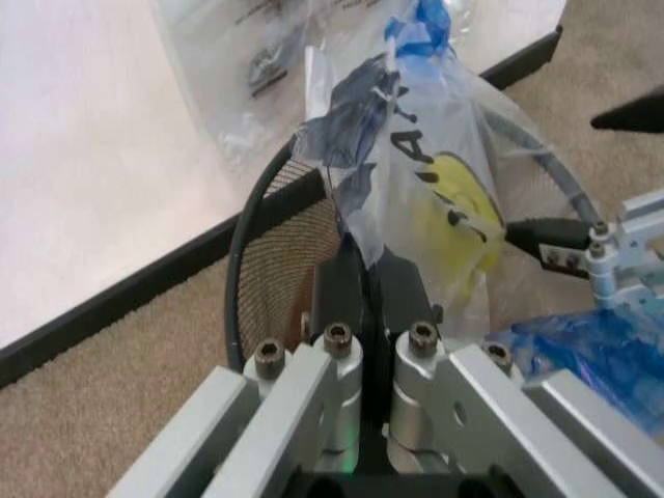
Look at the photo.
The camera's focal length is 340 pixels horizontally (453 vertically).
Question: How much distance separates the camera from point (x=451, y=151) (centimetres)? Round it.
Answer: 21 cm.

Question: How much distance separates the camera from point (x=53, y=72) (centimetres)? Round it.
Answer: 29 cm.

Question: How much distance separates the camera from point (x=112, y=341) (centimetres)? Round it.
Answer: 48 cm.

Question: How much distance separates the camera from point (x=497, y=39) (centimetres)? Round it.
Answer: 57 cm.

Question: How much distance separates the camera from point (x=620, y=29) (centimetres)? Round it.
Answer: 71 cm.

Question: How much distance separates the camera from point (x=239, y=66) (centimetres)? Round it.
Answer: 29 cm.

